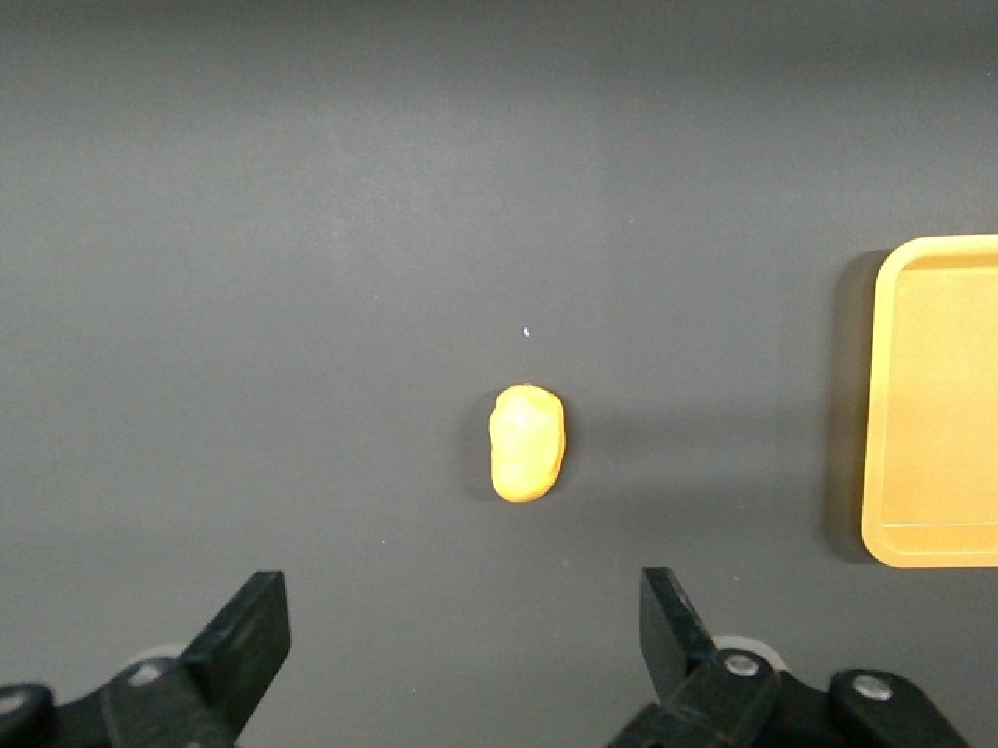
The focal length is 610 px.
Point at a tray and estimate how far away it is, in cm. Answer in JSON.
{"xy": [930, 486], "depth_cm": 50.2}
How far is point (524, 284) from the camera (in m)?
0.489
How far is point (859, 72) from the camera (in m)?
0.457
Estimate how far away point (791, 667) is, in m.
0.533
